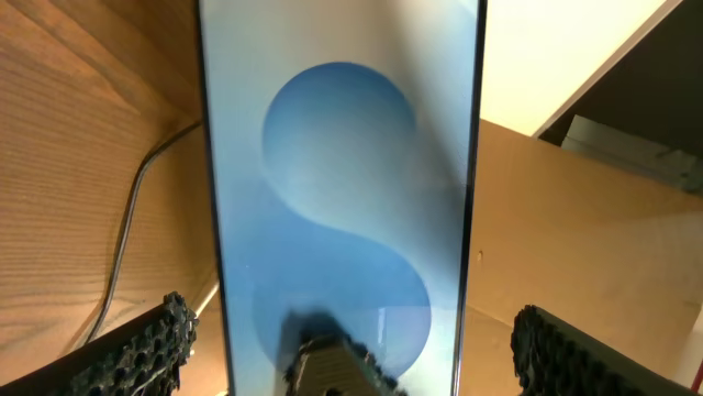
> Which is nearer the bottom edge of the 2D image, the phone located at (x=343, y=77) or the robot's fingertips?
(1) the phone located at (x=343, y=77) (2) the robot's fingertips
2
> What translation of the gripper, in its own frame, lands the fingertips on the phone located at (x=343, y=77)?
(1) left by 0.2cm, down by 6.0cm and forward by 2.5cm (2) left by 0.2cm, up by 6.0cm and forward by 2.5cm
2
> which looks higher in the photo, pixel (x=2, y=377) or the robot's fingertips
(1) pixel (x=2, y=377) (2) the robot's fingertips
2
